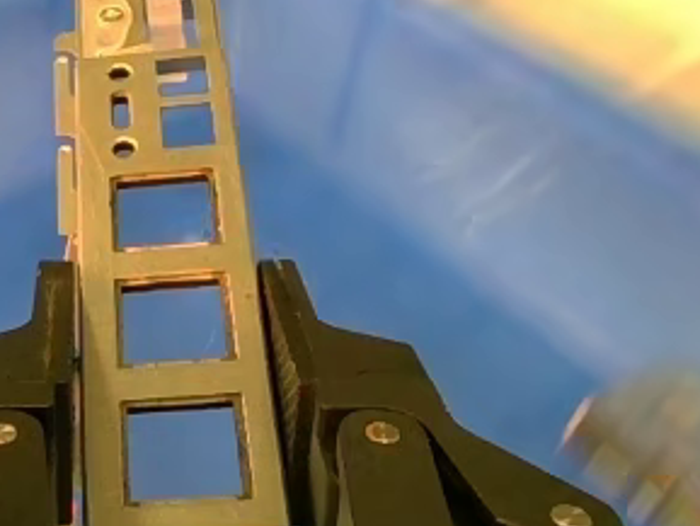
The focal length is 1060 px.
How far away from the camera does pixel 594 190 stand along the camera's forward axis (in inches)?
12.09

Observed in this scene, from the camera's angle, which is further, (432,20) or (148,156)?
(432,20)

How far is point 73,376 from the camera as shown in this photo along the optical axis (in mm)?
139

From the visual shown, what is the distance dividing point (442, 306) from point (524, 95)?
0.07 m

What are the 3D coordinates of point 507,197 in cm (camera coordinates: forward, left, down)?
(32.7, -4.4, -1.9)

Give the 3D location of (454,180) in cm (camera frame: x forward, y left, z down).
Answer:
(33.9, -3.0, -2.5)

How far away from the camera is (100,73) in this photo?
17.6cm

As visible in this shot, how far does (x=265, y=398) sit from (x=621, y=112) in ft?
0.59

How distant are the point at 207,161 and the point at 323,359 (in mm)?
46

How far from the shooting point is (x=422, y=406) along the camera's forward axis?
0.13 meters

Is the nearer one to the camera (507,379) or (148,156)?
(148,156)

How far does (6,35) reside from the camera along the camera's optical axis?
1.046 ft

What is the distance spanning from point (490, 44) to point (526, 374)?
9.4 cm

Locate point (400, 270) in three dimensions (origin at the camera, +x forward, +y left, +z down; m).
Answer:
(0.340, -0.014, 0.002)

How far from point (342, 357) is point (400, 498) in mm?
31

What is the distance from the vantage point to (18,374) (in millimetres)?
127

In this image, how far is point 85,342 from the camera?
0.14 m

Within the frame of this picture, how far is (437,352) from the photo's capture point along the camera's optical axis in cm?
31.8

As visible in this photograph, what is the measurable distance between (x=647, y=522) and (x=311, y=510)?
170 mm

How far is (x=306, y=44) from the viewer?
14.19 inches
